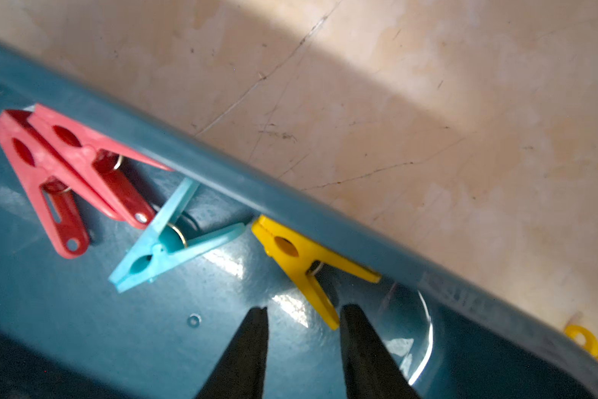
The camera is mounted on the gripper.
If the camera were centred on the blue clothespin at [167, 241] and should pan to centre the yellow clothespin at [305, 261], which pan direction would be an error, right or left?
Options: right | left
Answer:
left
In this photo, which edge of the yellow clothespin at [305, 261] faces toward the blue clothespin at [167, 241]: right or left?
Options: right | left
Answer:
left
